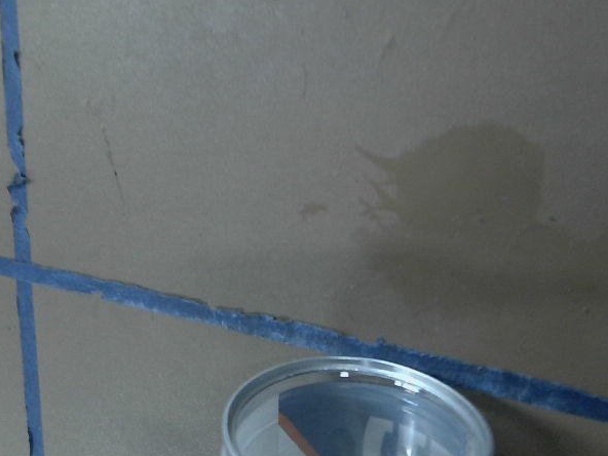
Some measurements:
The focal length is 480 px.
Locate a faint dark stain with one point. 457,179
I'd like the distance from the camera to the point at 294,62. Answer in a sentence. The distance from the camera to the point at 294,62 is 16.4 cm.
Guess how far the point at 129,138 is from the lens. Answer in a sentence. The point at 129,138 has a depth from the camera of 19.4 cm.
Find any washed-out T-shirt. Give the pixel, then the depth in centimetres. I can't see the washed-out T-shirt here.
